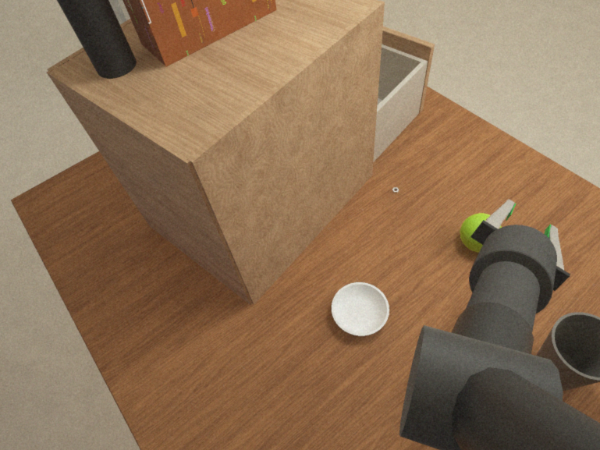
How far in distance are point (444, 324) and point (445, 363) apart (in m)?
0.399

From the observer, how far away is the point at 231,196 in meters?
0.469

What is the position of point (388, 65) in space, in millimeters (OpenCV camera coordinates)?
(165, -295, 800)

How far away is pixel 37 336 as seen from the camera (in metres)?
1.351

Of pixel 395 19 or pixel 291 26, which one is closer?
pixel 291 26

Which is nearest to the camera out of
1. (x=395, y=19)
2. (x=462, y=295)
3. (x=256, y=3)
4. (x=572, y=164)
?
(x=256, y=3)

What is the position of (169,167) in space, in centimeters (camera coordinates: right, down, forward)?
(-13.2, -5.8, 43.9)

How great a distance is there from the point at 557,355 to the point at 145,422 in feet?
1.687

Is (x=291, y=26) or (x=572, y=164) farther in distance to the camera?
(x=572, y=164)

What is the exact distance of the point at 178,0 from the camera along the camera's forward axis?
44.4 cm

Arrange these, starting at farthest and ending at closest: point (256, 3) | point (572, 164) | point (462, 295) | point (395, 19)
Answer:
point (395, 19), point (572, 164), point (462, 295), point (256, 3)

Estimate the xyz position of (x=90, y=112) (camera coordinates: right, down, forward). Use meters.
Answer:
(-0.239, -0.128, 0.494)

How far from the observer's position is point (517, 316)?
0.291m

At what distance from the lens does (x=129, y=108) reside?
1.468ft

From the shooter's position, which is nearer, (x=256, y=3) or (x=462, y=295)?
(x=256, y=3)

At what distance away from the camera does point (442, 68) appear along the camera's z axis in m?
1.908

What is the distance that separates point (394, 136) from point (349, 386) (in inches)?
17.95

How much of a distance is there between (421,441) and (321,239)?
477 millimetres

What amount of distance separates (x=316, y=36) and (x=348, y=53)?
1.77 inches

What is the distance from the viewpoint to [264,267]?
61.6 cm

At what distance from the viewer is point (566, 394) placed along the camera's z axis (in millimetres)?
544

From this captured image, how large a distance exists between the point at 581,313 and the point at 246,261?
410 mm

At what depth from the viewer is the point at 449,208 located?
0.719 m
